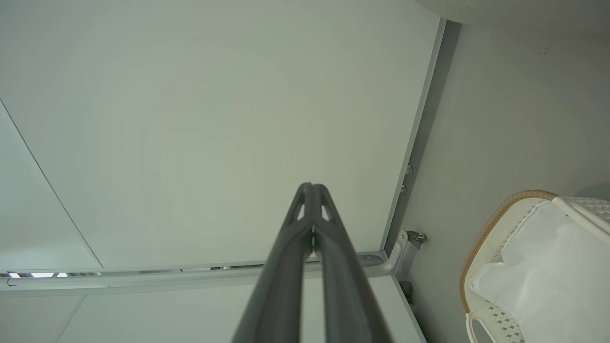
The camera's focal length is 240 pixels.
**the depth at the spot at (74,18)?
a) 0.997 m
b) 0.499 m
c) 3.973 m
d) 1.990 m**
b

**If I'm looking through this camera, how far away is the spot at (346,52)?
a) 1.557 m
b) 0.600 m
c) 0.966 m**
b

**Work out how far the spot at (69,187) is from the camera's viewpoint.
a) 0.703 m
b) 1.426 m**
a

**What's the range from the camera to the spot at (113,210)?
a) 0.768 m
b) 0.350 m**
a

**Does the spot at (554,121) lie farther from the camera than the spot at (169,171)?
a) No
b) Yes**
a

